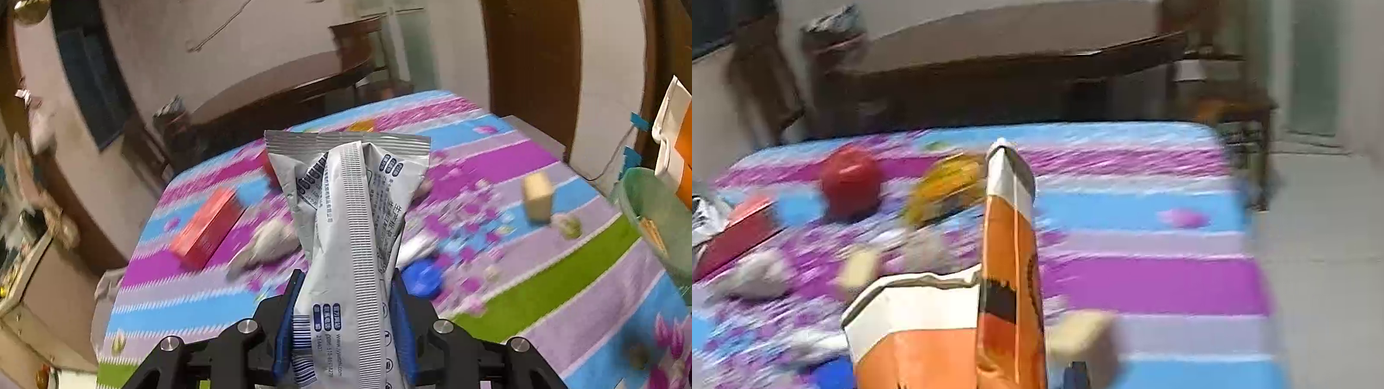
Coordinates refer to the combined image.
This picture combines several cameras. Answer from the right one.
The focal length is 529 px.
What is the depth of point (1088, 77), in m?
1.133
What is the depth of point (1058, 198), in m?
0.534
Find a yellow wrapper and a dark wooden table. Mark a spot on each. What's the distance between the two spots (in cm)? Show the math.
Yellow wrapper: pixel (945, 194), depth ≈ 51.7 cm
Dark wooden table: pixel (1015, 49), depth ≈ 120.3 cm
Gap in the image plane ≈ 44.5 cm
Depth gap = 120.3 - 51.7 = 68.6 cm
Distance = √(gap in the image plane² + depth gap²) = √(44.5² + 68.6²) = 81.8 cm
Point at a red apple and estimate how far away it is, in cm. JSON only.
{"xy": [851, 181], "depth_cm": 53.0}
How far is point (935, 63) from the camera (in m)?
1.195
